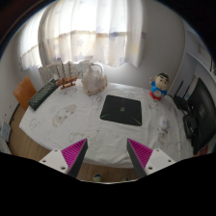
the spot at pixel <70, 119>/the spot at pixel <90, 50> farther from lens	The spot at pixel <90, 50>.
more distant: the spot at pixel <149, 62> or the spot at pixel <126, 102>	The spot at pixel <149, 62>.
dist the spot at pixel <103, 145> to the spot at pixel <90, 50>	839 millimetres.
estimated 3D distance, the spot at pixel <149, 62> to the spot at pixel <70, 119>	884 millimetres.
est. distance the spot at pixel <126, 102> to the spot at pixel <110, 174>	986 millimetres.
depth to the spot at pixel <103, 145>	383 millimetres.
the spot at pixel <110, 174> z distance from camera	872 millimetres.
